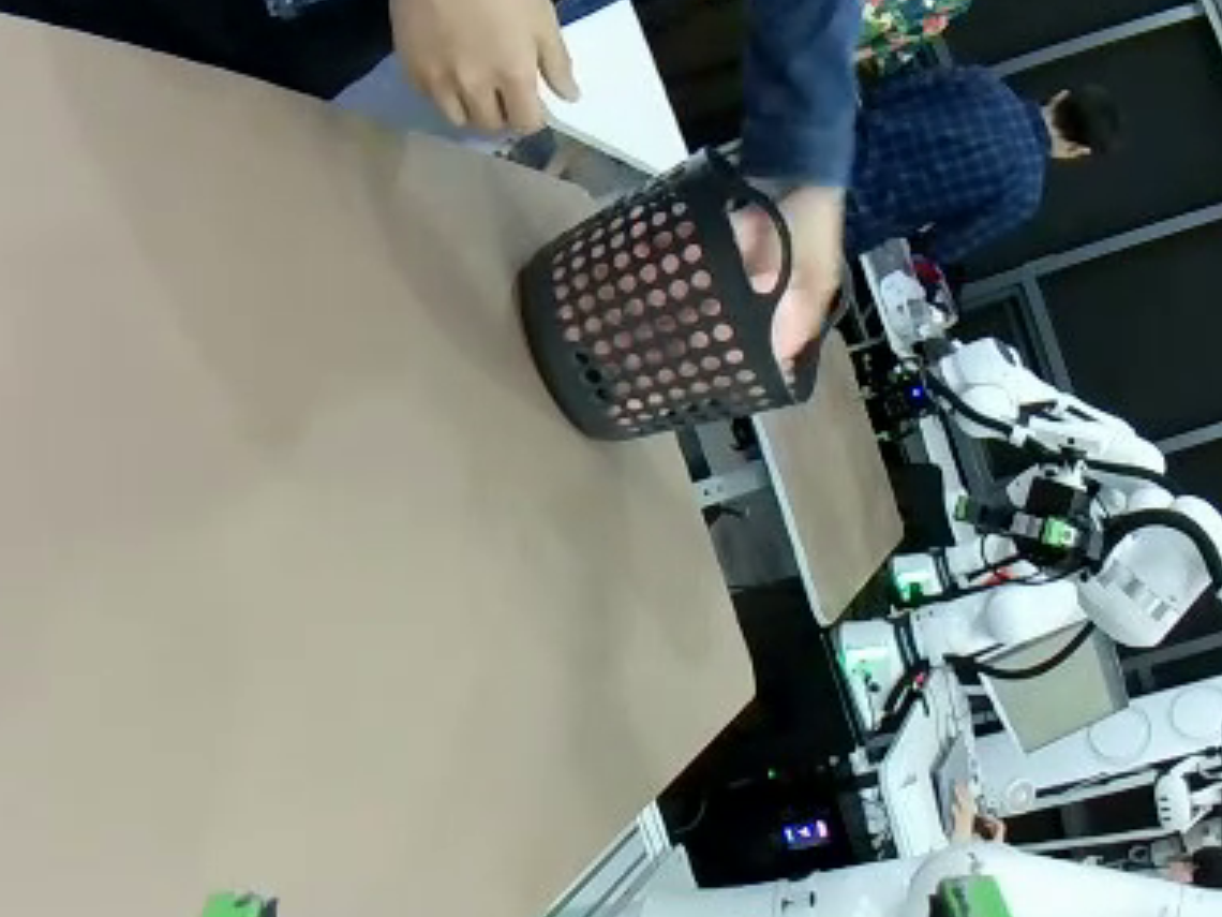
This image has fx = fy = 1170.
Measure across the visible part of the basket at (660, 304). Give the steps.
Real span ≈ 20.7 cm
Edges: (630, 193), (694, 422)
Span in pixels = √((694 - 630)² + (422 - 193)²) = 238 px
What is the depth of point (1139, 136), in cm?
392.8
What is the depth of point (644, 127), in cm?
153.8
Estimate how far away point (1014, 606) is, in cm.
205.8
